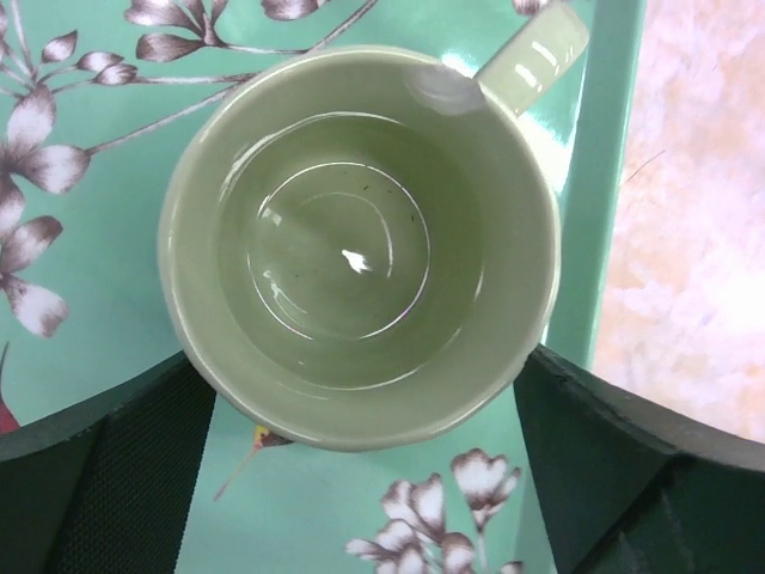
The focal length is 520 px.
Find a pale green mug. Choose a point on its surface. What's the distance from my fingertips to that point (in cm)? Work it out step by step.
Where the fingertips would meet: pixel (364, 354), depth ≈ 14.9 cm
Pale green mug: pixel (361, 220), depth ≈ 15.5 cm
Forward = object depth - fingertip depth = 15.5 - 14.9 = 0.6 cm
Right of the fingertips ≈ -0.1 cm
Down from the fingertips ≈ -3.9 cm
Total distance = √(forward² + right² + down²) = √(0.6² + (-0.1)² + (-3.9)²) = 3.9 cm
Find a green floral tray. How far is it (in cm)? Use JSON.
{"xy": [30, 102], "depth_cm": 18.3}
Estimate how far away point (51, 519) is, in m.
0.07
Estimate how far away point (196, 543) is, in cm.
20.1
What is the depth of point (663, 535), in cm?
7.4
